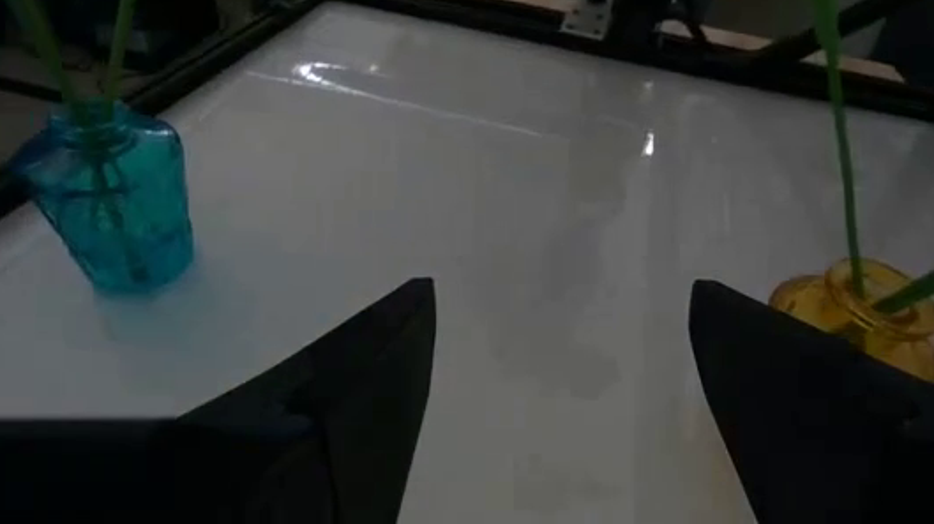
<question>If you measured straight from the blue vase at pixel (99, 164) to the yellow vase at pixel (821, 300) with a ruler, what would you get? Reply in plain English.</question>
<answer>The direct distance between the blue vase at pixel (99, 164) and the yellow vase at pixel (821, 300) works out to 34.3 centimetres.</answer>
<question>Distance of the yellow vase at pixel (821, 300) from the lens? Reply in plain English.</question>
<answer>The yellow vase at pixel (821, 300) appears at a camera distance of 26.0 centimetres.</answer>
